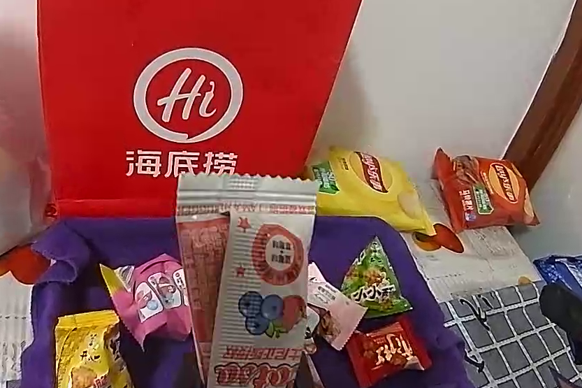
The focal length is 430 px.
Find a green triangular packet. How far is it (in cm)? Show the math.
Pixel: (372, 284)
Endpoints: (356, 258), (386, 317)
Apparent size = √((386 − 356)² + (317 − 258)²) = 66 px
True size ≈ 6.2 cm
Distance from the camera = focal length × true size ÷ apparent size = 430 × 6.2 ÷ 66 = 40.4 cm
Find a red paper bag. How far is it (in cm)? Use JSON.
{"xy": [194, 77], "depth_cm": 29.9}
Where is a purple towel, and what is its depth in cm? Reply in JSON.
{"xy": [397, 385], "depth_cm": 34.2}
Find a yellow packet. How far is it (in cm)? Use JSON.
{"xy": [93, 378], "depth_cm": 24.5}
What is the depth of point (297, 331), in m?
0.093
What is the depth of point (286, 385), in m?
0.095
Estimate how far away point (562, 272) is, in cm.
17.7
